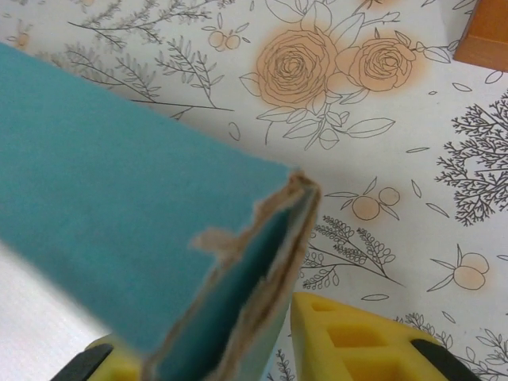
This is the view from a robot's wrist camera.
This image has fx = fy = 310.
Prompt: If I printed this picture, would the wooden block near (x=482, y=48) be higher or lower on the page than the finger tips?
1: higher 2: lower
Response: 1

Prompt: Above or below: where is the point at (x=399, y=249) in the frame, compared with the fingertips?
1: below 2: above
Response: 2

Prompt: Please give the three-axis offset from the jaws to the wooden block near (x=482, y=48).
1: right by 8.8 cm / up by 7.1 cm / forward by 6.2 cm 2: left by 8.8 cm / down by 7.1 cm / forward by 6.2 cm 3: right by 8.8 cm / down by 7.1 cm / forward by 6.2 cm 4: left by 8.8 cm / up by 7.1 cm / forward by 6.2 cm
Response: 1

